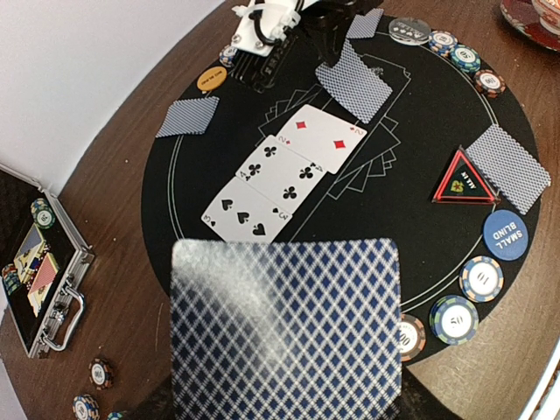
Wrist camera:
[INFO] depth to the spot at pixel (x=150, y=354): 278 mm
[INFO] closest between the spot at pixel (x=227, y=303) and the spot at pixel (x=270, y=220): The spot at pixel (x=227, y=303)
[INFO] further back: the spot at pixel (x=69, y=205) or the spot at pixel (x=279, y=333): The spot at pixel (x=69, y=205)
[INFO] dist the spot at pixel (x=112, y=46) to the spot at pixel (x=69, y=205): 289 mm
